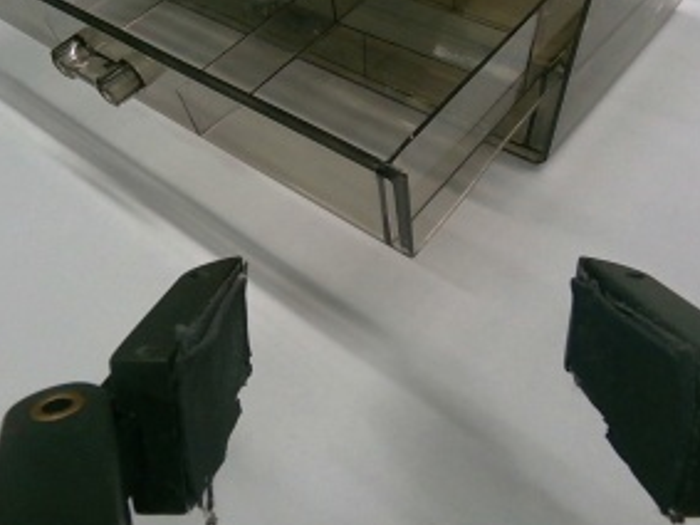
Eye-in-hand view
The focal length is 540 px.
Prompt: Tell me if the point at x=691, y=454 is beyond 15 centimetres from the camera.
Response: no

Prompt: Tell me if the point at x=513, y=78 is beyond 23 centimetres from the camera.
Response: no

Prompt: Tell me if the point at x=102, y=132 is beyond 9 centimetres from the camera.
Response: yes

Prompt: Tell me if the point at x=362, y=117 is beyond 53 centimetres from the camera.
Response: no

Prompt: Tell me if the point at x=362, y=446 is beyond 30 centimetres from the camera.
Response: no

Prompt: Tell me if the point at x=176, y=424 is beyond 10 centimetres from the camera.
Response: no

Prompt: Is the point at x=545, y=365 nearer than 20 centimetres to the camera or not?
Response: yes

